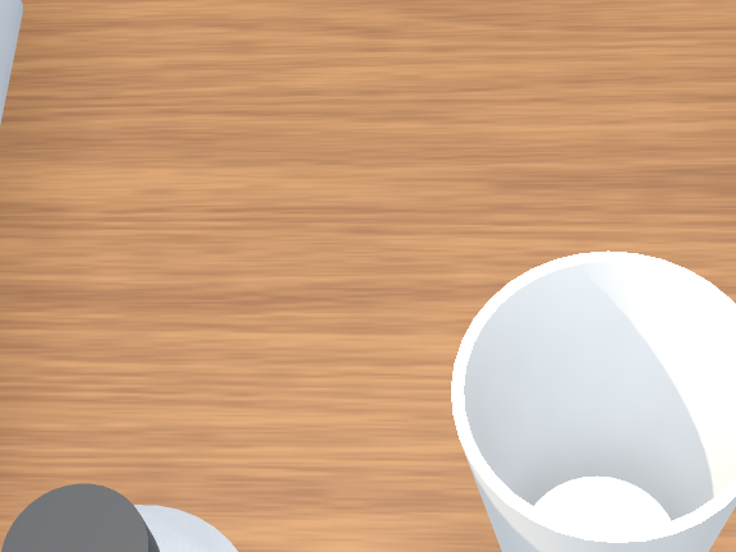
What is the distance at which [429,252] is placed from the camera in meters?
0.526

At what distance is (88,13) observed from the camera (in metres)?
0.593

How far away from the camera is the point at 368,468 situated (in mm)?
489

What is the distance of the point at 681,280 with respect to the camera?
0.384 m

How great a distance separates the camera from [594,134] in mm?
543

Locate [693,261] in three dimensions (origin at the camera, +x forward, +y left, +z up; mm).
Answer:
(514, -107, 5)

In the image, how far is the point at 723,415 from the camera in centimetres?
40.2

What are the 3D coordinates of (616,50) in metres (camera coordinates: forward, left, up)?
(0.560, -0.089, 0.081)

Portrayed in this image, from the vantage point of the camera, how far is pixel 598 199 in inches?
20.86

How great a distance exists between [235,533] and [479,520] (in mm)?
75

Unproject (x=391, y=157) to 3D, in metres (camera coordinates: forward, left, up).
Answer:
(0.547, -0.008, 0.041)

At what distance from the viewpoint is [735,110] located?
54.3cm

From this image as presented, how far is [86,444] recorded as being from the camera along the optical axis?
0.503 meters

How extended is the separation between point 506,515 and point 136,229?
0.217 meters
